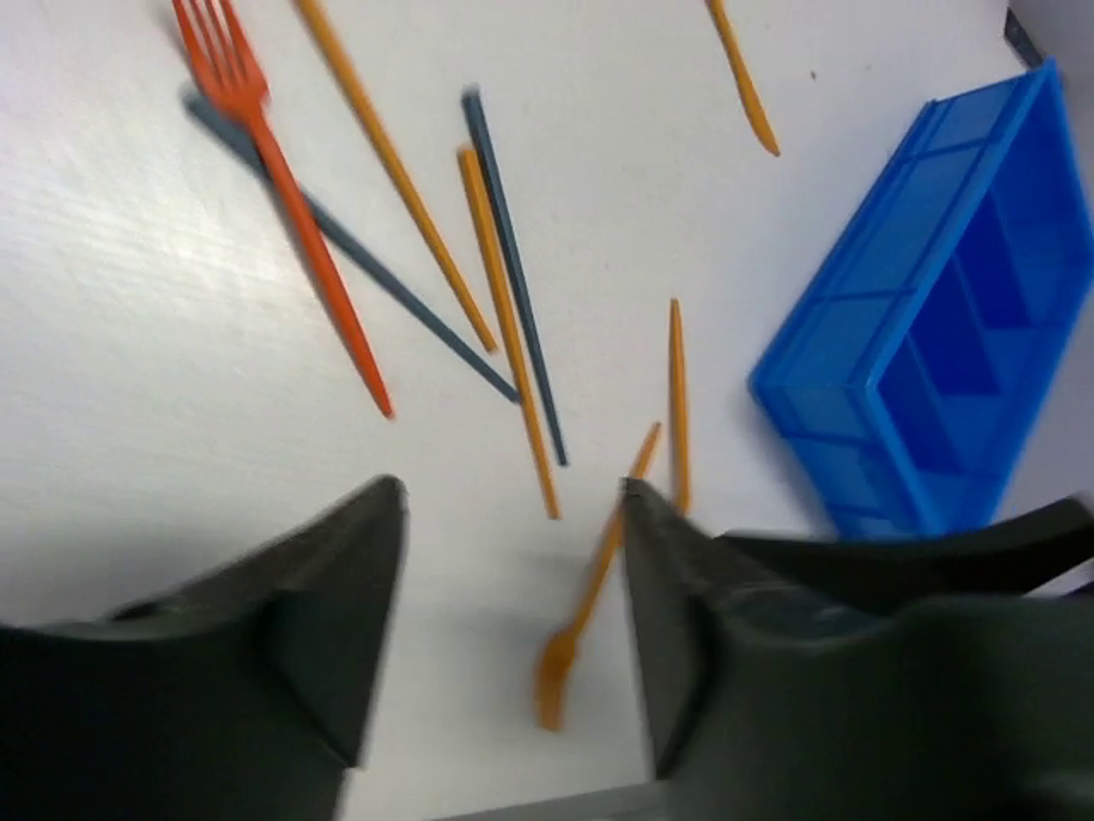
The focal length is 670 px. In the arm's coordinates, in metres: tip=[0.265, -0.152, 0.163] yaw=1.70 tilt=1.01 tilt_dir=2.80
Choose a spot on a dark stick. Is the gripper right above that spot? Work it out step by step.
Dark stick: at (233, 137)
Spot straight below the gripper: (295, 446)
Error right in the image ≈ -0.025 m
Error up in the image ≈ 0.121 m
Image right, in the arm's axes = (cos(yaw), sin(yaw)) = (cos(1.70), sin(1.70)) = (-0.129, 0.992)
Image up, in the arm's axes = (-sin(yaw), cos(yaw)) = (-0.992, -0.129)
Move = error right · image right + error up · image up = -0.025 · (-0.129, 0.992) + 0.121 · (-0.992, -0.129) = (-0.117, -0.040) m
Target = tip + move = (0.265, -0.152) + (-0.117, -0.040) = (0.148, -0.192) m
Distance to move = √((-0.117)² + (-0.040)²) = 0.124 m
Lined up (within 0.02 m)? 0.124 ≥ 0.02, so no
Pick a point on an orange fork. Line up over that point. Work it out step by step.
Orange fork: at (229, 77)
Spot straight below the gripper: (295, 446)
Error right in the image ≈ -0.027 m
Error up in the image ≈ 0.143 m
Image right, in the arm's axes = (cos(yaw), sin(yaw)) = (cos(1.70), sin(1.70)) = (-0.129, 0.992)
Image up, in the arm's axes = (-sin(yaw), cos(yaw)) = (-0.992, -0.129)
Move = error right · image right + error up · image up = -0.027 · (-0.129, 0.992) + 0.143 · (-0.992, -0.129) = (-0.138, -0.045) m
Target = tip + move = (0.265, -0.152) + (-0.138, -0.045) = (0.127, -0.197) m
Distance to move = √((-0.138)² + (-0.045)²) = 0.145 m
Lined up before the move (within 0.02 m)? 0.145 ≥ 0.02, so no
